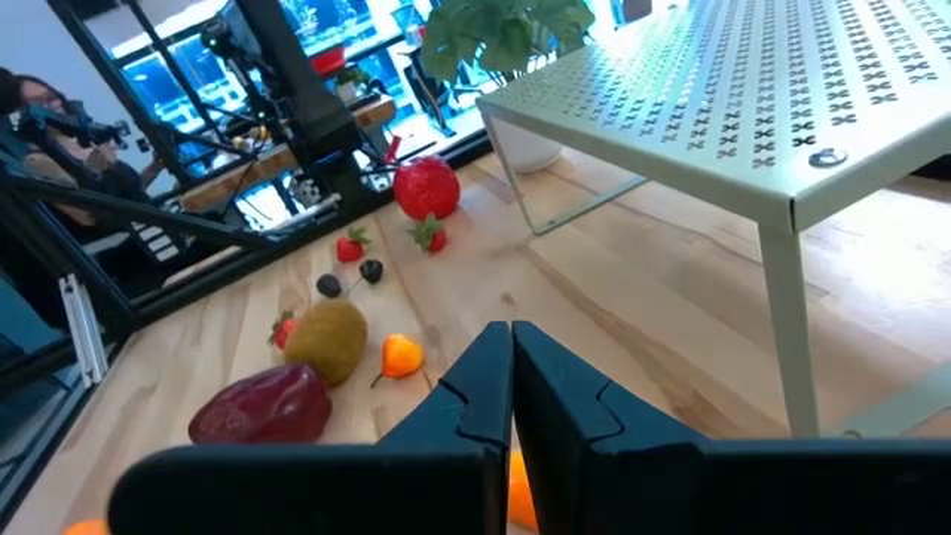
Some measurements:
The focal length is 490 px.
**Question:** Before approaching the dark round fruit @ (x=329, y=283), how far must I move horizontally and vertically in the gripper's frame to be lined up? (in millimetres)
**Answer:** left by 164, then down by 146

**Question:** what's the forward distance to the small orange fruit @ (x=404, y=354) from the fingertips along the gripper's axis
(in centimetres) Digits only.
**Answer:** 20.8

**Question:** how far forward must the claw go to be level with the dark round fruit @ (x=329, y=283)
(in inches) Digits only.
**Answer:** 15.0

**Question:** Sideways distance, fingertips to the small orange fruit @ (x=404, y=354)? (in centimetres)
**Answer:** left by 6.0

